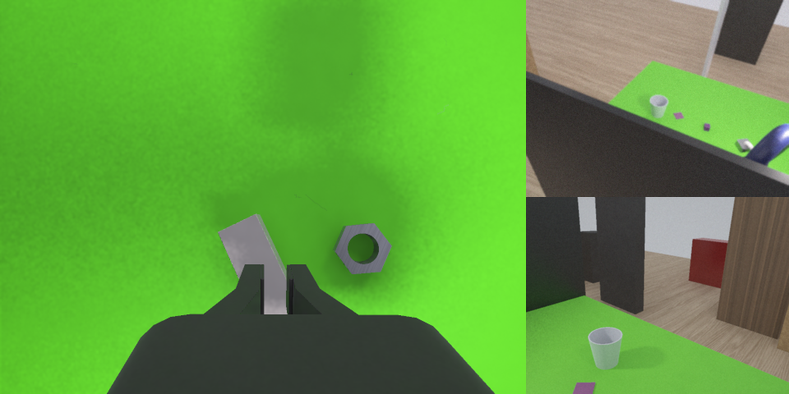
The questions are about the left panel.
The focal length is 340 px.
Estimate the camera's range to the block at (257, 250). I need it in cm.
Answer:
18.4 centimetres.
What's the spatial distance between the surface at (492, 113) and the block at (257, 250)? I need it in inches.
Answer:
6.0 inches.
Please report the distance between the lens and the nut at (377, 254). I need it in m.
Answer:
0.184 metres.
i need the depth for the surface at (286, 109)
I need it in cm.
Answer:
20.7 centimetres.
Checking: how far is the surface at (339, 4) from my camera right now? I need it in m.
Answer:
0.208 metres.
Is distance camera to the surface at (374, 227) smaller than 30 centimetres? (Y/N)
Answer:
Y.
